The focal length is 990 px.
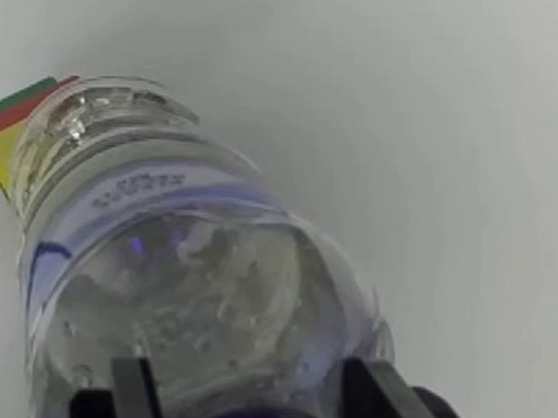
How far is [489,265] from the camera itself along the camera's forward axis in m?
0.678

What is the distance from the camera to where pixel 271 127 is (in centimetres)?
59.6

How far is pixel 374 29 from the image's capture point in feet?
1.940

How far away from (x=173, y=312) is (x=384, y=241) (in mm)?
470

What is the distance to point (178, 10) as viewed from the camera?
21.78 inches

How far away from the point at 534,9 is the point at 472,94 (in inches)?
2.16

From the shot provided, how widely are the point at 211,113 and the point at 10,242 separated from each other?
0.140 metres

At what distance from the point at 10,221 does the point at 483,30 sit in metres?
0.290

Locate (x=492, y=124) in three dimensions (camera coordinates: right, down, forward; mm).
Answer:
(121, -48, 636)

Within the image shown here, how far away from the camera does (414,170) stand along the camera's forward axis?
63.4 centimetres

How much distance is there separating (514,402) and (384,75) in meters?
0.267

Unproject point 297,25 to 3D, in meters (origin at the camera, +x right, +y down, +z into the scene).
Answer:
(0.008, -0.101, 0.576)

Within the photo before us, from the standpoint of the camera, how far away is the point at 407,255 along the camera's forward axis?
0.658 metres

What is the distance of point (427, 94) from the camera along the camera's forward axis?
61.6 centimetres

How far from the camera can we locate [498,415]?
73.2cm

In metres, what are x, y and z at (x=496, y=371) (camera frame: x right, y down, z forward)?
(0.144, 0.112, 0.715)

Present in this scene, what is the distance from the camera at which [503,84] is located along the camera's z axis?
24.71 inches
